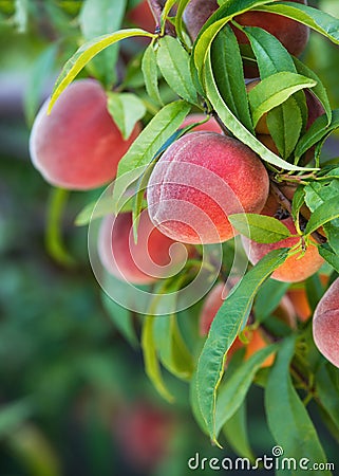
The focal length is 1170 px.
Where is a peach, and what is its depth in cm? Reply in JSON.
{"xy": [205, 187], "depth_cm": 67.6}
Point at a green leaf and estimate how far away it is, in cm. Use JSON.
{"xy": [228, 333], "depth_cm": 65.5}
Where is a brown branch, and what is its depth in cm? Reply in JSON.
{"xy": [288, 208], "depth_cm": 69.6}
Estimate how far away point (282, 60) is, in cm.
68.5
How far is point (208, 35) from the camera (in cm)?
67.3
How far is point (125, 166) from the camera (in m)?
0.689
